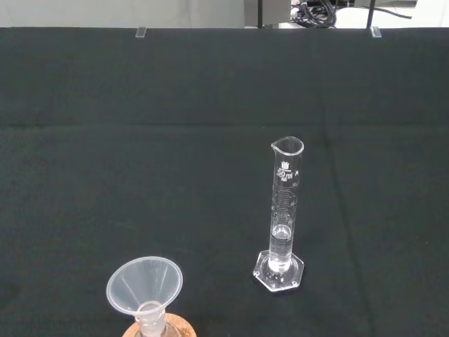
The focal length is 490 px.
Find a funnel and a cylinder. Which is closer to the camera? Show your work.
Funnel: pixel (145, 286), depth ≈ 44.0 cm
Cylinder: pixel (281, 217), depth ≈ 51.3 cm
Compare the depths: 44.0 < 51.3
Answer: funnel
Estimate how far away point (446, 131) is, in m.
0.800
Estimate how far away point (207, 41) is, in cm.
101.1
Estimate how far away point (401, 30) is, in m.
1.062
